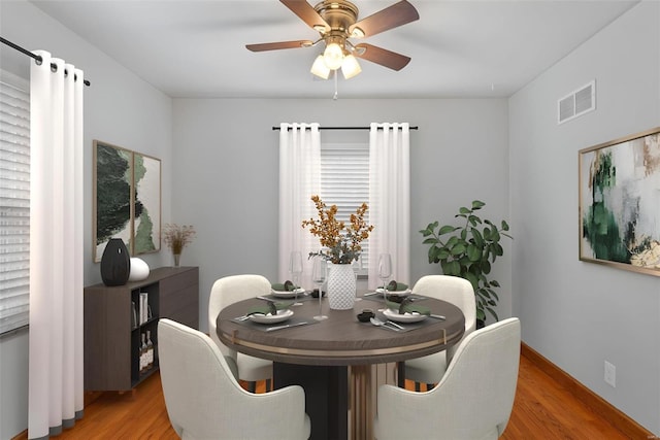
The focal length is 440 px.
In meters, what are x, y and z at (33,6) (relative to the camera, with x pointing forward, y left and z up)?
(2.71, 1.83, 1.32)

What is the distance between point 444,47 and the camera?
333cm

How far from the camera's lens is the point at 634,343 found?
2.70m

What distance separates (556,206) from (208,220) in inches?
134

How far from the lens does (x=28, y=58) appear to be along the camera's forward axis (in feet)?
8.83

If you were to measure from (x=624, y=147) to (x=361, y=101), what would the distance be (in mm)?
2610

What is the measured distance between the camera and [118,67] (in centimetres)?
368

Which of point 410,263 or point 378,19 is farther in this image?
point 410,263

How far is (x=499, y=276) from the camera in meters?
4.70

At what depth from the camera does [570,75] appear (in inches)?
136

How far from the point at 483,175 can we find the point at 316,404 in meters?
3.44

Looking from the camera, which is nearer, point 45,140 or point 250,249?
point 45,140

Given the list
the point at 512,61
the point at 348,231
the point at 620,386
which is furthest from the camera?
the point at 512,61

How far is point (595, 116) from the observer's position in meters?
3.12

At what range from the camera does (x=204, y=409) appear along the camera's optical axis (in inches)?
62.4

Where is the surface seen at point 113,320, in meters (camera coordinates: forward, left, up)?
(3.10, 1.53, -0.71)

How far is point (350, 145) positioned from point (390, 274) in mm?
2681

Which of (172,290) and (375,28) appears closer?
(375,28)

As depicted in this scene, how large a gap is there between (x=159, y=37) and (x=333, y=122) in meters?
2.03

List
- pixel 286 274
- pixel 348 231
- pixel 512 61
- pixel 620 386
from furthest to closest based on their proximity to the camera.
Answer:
pixel 286 274 > pixel 512 61 > pixel 620 386 > pixel 348 231

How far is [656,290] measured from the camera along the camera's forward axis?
2.52 meters

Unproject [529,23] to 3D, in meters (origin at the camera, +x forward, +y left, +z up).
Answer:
(2.92, -1.33, 1.31)

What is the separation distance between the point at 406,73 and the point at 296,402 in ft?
10.3
